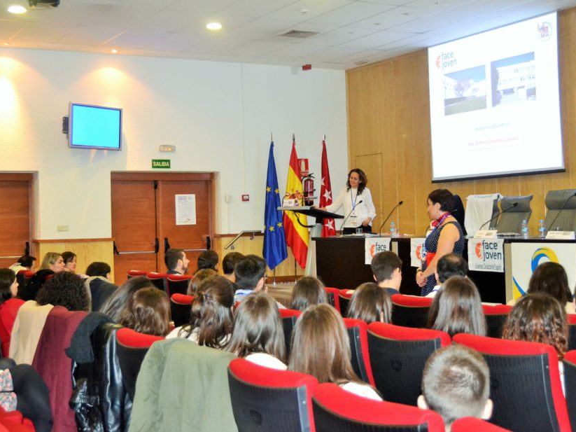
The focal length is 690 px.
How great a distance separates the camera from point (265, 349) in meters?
2.61

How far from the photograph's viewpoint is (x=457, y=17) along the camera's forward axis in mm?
9080

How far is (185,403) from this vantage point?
2.42 m

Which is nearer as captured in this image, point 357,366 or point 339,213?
point 357,366

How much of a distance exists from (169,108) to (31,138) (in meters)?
2.16

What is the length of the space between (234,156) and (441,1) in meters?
4.35

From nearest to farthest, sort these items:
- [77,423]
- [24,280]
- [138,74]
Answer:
[77,423]
[24,280]
[138,74]

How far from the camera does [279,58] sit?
11.2 metres

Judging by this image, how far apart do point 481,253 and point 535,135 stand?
310 cm

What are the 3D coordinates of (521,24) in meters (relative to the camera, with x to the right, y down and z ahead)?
(3.10, -2.54, 9.27)

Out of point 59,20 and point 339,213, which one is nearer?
point 59,20

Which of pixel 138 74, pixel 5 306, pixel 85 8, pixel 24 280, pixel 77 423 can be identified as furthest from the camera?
pixel 138 74

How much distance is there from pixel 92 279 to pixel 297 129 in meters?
6.66

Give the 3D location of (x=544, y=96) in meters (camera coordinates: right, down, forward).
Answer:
(3.30, -1.53, 9.00)

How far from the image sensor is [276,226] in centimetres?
1118

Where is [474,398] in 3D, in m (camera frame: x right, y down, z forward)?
(0.47, 0.46, 1.74)

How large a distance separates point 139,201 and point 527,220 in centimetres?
611

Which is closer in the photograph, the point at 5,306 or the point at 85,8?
the point at 5,306

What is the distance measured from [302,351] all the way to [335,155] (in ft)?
32.7

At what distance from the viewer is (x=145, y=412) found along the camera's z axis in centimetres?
262

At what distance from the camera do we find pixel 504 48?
946cm

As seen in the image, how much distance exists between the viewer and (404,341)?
105 inches

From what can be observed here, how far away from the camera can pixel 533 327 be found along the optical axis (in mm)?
2724
